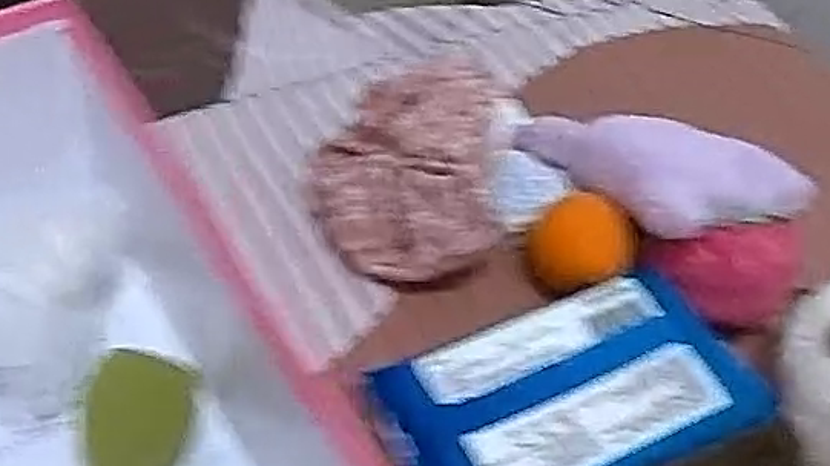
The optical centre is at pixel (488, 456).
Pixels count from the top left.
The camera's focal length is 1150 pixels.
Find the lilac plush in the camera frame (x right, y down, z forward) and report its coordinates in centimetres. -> (7.5, -7.8, 43.3)
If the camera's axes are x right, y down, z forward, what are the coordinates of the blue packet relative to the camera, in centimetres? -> (3.0, 1.7, 39.4)
